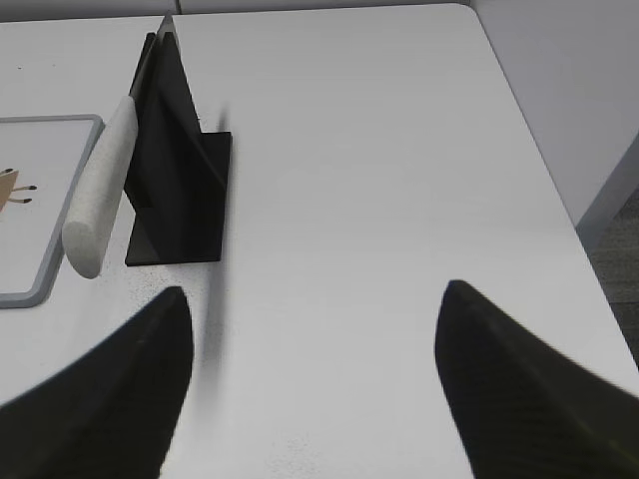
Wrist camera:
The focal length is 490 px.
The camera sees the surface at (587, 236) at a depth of 17.0 in.
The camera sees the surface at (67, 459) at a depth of 2.5 in.
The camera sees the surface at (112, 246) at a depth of 16.5 in.
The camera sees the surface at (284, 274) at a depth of 15.7 in.
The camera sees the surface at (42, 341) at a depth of 14.5 in.
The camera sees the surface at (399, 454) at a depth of 12.4 in.
